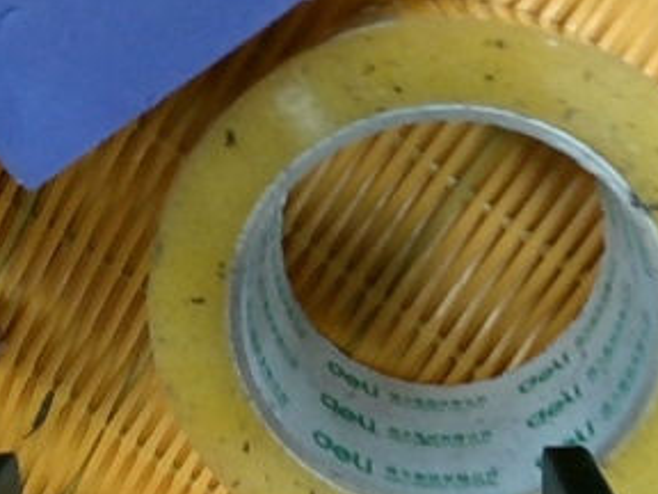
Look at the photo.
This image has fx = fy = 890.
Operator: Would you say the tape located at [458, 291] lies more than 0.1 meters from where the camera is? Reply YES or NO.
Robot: YES
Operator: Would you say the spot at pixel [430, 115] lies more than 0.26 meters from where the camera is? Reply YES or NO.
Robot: NO
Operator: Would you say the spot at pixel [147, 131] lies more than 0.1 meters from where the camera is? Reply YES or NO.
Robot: YES
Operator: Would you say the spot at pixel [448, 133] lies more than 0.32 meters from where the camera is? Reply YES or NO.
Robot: NO
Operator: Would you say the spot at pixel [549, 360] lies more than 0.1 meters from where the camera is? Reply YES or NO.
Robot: YES
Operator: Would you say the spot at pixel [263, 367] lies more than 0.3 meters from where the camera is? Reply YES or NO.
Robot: NO
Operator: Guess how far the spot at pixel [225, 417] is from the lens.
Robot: ~0.174 meters
